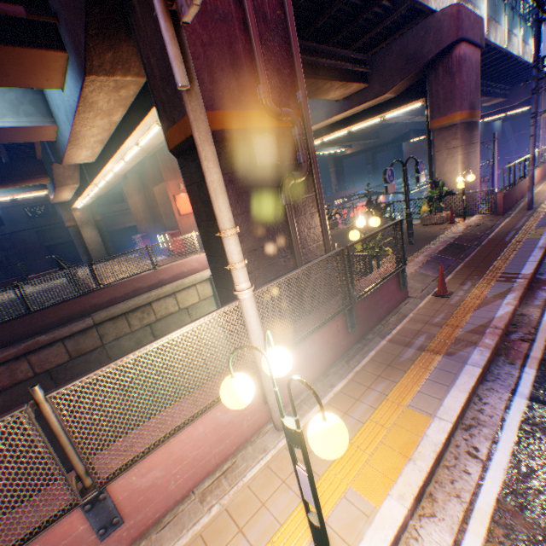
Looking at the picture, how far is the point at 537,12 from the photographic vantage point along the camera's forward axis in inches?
426

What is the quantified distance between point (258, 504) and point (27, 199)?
45160 millimetres

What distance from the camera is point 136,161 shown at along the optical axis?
44.4ft

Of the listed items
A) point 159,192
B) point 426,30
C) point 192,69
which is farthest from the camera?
point 159,192

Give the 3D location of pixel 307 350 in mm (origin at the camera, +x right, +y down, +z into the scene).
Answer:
(618, 1382, 4887)

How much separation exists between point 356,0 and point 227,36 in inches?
355

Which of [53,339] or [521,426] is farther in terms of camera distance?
[53,339]

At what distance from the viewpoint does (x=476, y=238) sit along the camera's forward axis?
34.8 ft

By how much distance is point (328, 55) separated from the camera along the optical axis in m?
12.8

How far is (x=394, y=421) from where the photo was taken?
3.97 metres

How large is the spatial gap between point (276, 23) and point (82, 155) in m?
11.3

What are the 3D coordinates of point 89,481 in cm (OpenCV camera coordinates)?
(-190, 215, 281)

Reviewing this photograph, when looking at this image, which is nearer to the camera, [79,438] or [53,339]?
[79,438]

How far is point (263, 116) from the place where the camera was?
18.5ft

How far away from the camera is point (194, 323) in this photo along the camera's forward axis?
3.28 metres

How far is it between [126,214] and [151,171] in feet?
76.2

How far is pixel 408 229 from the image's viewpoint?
36.5 ft

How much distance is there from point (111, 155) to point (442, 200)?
54.3ft

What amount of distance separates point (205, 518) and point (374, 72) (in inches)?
736

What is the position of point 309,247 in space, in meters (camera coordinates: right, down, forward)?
(0.92, -0.64, 6.91)

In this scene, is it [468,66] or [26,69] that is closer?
[26,69]

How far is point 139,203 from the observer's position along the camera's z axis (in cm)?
2756

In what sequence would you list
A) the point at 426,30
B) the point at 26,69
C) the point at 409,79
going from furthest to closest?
1. the point at 409,79
2. the point at 426,30
3. the point at 26,69
